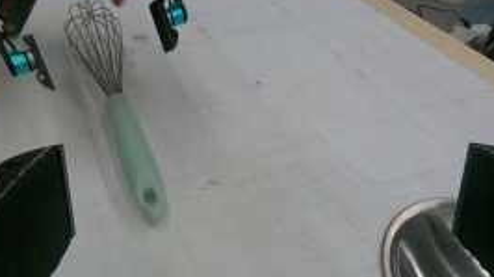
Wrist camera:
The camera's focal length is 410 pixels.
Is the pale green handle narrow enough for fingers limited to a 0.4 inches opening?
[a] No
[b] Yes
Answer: a
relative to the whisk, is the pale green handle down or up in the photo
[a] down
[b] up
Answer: a
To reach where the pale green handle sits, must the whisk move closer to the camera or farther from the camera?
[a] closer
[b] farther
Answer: a
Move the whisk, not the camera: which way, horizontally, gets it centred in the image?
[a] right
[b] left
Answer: a
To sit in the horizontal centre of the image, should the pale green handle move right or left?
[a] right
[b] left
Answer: a
